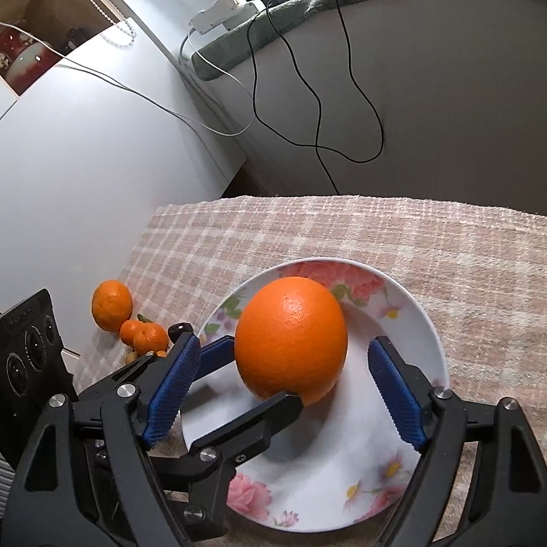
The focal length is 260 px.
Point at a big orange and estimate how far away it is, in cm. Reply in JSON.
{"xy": [291, 331], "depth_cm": 12.1}
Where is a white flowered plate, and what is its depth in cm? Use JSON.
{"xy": [340, 464], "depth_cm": 12.1}
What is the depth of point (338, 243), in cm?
22.1
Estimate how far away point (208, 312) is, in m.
0.25
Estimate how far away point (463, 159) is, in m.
0.38
